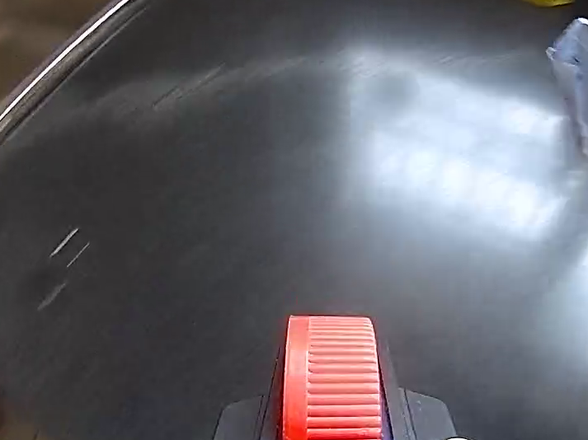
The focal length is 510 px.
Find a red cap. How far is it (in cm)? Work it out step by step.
Position in the image: (331, 362)
Opposite edges: (282, 428), (383, 428)
Size in pixels = 383 - 282 = 101 px
True size ≈ 1.8 cm
Depth = focal length · true size / size in pixels = 510 · 1.8 / 101 = 9.1 cm
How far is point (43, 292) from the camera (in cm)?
23.3
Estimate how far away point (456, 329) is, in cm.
23.0
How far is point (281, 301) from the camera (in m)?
0.236
